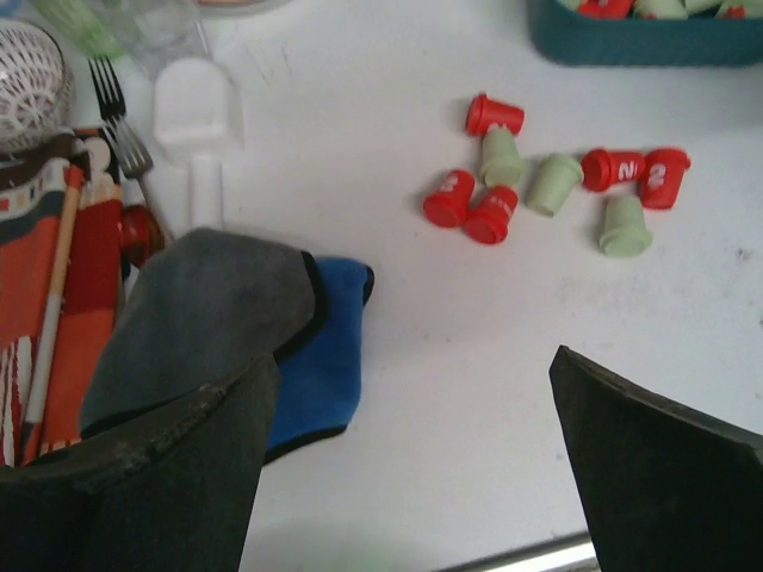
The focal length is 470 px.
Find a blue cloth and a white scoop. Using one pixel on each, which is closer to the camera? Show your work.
Blue cloth: pixel (318, 396), depth ≈ 31.5 cm
White scoop: pixel (197, 100), depth ≈ 38.1 cm
Depths: 31.5 < 38.1
Answer: blue cloth
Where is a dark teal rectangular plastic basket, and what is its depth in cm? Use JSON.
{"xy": [570, 38], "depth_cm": 39.1}
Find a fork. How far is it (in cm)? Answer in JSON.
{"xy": [107, 86], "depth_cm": 42.8}
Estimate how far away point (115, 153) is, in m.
0.408
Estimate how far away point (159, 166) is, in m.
0.412
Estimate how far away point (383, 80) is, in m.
0.432
